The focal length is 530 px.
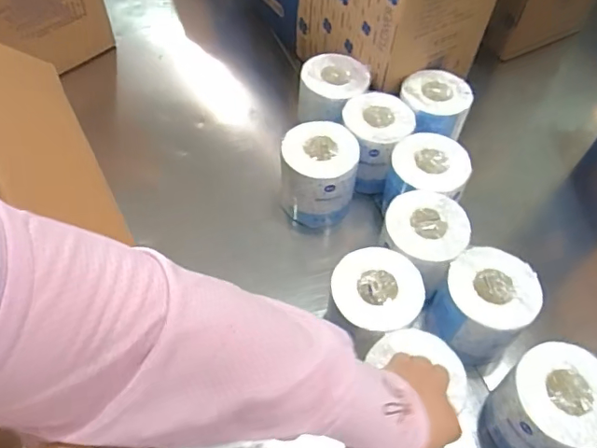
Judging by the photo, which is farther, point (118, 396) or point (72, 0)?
point (72, 0)

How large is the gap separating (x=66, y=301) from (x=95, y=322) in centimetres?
1.8

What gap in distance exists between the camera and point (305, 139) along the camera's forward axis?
2.269 ft

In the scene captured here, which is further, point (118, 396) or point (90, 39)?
point (90, 39)

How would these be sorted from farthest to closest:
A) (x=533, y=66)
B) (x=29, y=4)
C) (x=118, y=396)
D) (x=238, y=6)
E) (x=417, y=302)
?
(x=238, y=6), (x=533, y=66), (x=29, y=4), (x=417, y=302), (x=118, y=396)

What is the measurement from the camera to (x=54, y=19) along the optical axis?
852 mm

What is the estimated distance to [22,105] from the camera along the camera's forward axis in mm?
548

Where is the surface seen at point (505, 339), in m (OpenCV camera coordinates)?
(0.225, 0.125, 0.571)

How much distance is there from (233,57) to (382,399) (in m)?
1.035

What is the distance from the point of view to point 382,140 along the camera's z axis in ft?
2.300

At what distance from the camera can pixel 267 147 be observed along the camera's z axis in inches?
47.88

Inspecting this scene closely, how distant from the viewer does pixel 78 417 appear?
0.263m

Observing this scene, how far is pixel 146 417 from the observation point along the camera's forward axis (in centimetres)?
27.6

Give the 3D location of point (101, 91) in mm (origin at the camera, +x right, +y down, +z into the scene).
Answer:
(-378, -255, 1008)

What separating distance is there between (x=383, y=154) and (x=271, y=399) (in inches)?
18.46

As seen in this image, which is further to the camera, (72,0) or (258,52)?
(258,52)

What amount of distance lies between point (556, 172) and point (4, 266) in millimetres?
908

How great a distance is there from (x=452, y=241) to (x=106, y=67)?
72.9 cm

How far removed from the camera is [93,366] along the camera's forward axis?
245 mm

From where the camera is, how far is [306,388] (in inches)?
12.52

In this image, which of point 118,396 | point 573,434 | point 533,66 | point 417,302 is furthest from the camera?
point 533,66

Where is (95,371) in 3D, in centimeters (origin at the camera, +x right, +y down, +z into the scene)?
(-9.5, 6.9, 24.7)

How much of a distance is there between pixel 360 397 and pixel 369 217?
0.446 m
